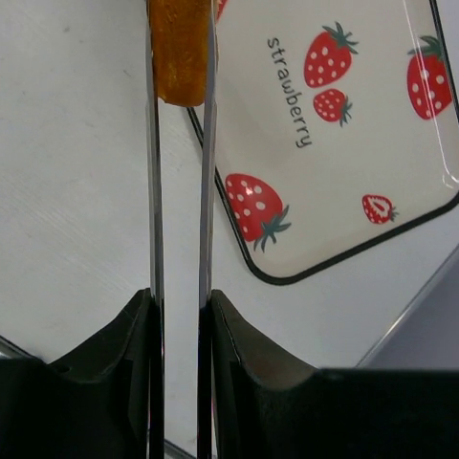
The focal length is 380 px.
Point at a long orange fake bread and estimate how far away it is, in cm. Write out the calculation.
Location: (178, 21)
Endpoints: (153, 53), (207, 53)
Span in the image = 207 - 153 = 54 px
Real span ≈ 2.5 cm
Distance = focal length × real span / span in the image = 380 × 2.5 / 54 = 17.6 cm
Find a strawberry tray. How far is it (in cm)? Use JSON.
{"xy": [341, 142], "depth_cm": 38.4}
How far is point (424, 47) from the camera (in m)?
0.376
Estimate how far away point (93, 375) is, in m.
0.065
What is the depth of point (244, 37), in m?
0.350
